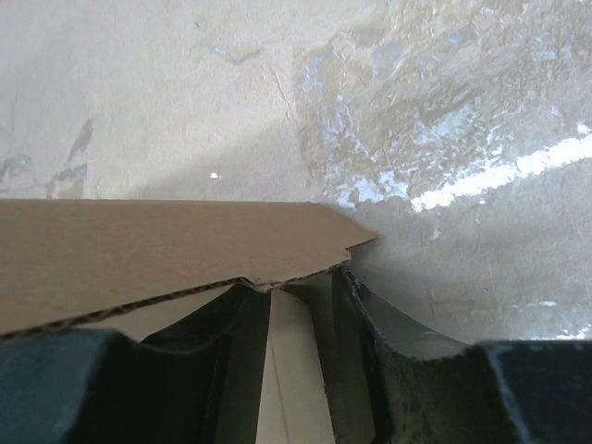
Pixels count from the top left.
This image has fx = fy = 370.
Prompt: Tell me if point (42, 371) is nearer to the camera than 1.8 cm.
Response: No.

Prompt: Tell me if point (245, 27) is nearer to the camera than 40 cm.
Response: Yes.

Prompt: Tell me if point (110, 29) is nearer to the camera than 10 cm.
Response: No.

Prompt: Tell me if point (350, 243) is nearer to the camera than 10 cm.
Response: No.

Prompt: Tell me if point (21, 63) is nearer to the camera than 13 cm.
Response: No.

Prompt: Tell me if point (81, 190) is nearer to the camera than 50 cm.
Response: Yes.

